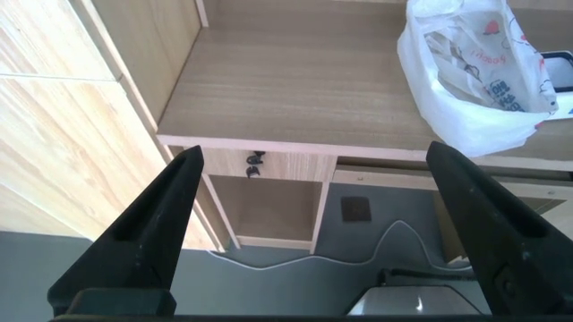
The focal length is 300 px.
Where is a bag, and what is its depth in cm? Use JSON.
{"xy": [480, 84], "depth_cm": 52.4}
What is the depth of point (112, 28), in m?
0.351
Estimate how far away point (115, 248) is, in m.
0.078
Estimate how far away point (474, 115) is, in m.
0.380
